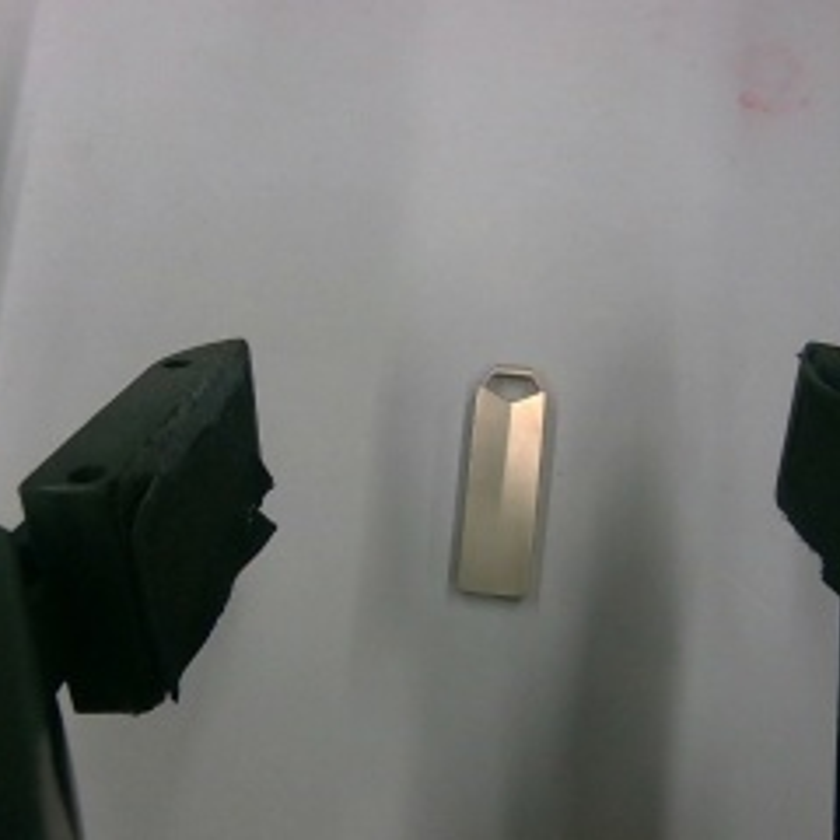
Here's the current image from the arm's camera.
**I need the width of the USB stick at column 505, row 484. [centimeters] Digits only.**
1.4

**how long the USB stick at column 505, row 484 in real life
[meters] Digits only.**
0.039

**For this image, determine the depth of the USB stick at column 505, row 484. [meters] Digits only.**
0.129

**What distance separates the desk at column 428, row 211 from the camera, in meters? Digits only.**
0.137

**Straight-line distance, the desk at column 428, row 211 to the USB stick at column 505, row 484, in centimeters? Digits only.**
5.1

